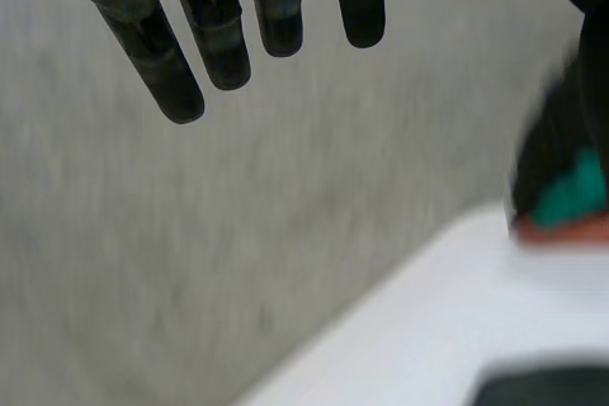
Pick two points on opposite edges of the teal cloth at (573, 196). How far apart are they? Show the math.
Actual span ≈ 5.4 cm
Opposite edges: (555, 180), (593, 213)
Span in the image = √((593 − 555)² + (213 − 180)²) = 50 px
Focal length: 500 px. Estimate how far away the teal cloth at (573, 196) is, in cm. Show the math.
Distance = focal length × actual span ÷ span in the image = 500 × 5.4 ÷ 50 = 54.0 cm
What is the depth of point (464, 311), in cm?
57.0
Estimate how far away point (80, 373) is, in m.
0.543
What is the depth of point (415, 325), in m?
0.601
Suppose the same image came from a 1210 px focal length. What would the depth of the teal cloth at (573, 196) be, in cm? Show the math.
Distance = focal length × actual span ÷ span in the image = 1210 × 5.4 ÷ 50 = 130.7 cm
